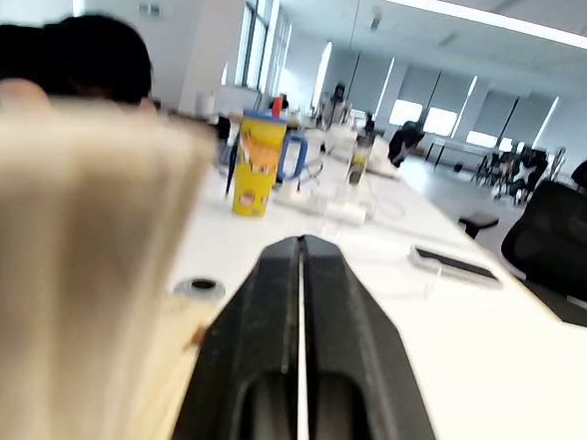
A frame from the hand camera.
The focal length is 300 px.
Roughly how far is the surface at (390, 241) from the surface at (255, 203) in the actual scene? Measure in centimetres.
Roughly 29.5 centimetres.
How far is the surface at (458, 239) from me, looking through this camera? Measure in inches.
Roughly 29.7 inches.
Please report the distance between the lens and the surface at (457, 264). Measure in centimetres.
Roughly 58.9 centimetres.
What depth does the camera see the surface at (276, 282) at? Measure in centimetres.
Roughly 6.9 centimetres.
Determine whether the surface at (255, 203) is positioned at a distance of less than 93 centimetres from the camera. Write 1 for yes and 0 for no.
1
